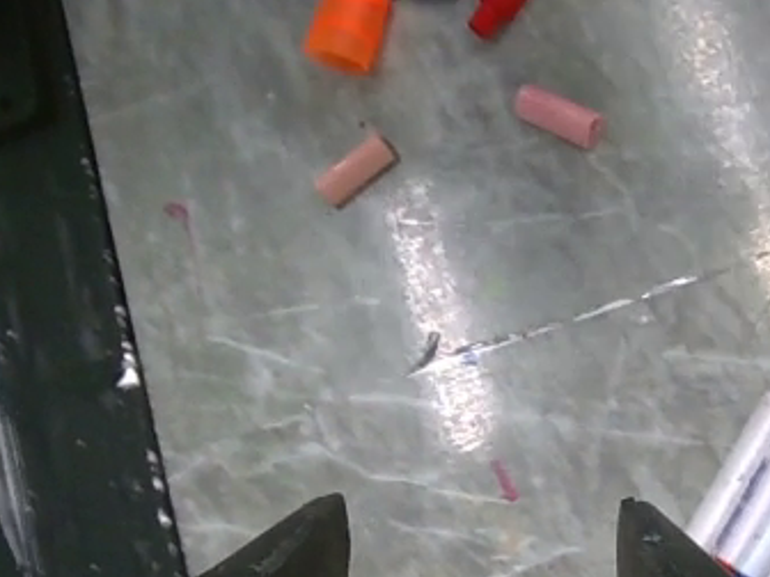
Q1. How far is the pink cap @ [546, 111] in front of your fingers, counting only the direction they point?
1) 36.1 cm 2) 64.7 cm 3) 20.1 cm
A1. 3) 20.1 cm

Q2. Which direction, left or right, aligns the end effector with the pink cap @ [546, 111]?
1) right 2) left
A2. 1) right

